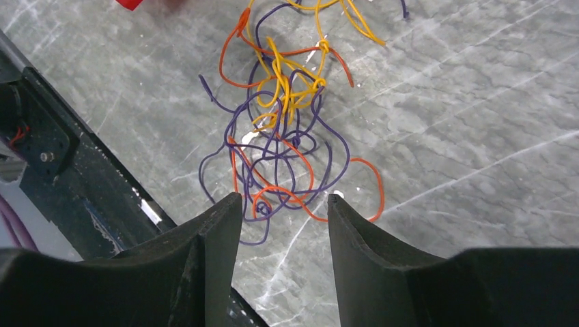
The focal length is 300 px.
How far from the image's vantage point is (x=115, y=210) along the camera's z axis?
31.0 centimetres

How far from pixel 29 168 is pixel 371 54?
1.328 ft

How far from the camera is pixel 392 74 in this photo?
20.5 centimetres

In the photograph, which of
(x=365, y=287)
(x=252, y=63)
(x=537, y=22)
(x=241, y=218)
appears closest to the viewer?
(x=365, y=287)

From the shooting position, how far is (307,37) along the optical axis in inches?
8.75

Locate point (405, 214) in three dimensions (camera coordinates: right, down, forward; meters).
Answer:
(0.079, 0.037, 0.211)

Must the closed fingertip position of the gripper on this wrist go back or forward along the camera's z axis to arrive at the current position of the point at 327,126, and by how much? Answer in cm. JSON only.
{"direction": "forward", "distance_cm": 7.5}

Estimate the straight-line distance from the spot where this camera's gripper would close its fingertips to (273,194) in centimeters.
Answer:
9.8

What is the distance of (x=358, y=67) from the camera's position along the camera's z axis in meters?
0.21

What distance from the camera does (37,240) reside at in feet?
1.18

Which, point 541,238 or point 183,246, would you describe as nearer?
point 183,246

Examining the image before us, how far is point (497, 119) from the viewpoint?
18.6 cm

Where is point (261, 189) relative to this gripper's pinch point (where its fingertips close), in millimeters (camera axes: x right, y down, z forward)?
(-22, 4, 100)

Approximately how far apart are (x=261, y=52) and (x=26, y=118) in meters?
0.30

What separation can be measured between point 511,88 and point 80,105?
39.0 cm

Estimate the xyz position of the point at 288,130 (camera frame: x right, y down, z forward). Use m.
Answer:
(-0.005, -0.025, 0.235)

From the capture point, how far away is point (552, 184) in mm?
179

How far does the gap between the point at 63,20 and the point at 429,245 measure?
1.355 feet

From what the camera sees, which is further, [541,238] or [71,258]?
[71,258]

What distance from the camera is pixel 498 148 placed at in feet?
0.61

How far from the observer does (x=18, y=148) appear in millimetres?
346

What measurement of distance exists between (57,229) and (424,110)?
0.41 meters

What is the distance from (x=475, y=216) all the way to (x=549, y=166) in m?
0.05

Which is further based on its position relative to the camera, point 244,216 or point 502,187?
point 244,216

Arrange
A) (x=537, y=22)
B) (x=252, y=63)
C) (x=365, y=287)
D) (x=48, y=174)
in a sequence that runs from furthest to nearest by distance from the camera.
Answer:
(x=48, y=174)
(x=252, y=63)
(x=537, y=22)
(x=365, y=287)

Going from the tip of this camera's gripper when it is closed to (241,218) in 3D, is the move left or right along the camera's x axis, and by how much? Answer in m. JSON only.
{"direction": "left", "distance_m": 0.020}

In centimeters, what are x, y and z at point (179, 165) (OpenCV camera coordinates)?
(-10.8, 0.3, 27.7)
